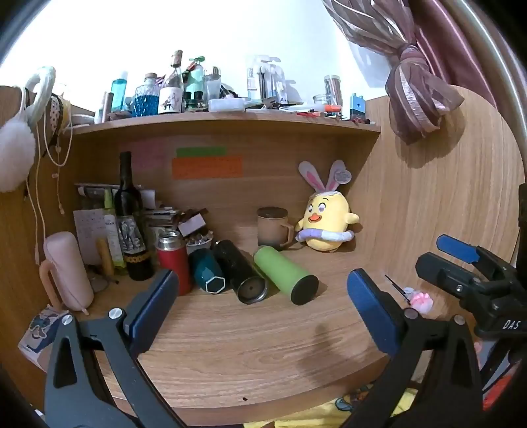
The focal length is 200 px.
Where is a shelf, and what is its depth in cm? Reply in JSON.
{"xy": [231, 120], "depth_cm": 36.1}
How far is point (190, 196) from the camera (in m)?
0.576
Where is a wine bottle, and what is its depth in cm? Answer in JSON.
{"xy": [130, 214], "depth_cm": 36.5}
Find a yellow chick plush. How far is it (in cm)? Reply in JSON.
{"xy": [326, 221], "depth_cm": 54.0}
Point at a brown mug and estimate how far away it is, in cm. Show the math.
Location: (272, 227)
Edge pixels: (257, 228), (293, 227)
Apparent span = sqrt((293 - 257)^2 + (228 - 227)^2) = 36 px
Real span: about 10.5 cm
Distance = focal length * real span / apparent span = 200 * 10.5 / 36 = 58.3 cm
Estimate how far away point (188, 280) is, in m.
0.383
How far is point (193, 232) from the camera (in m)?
0.535
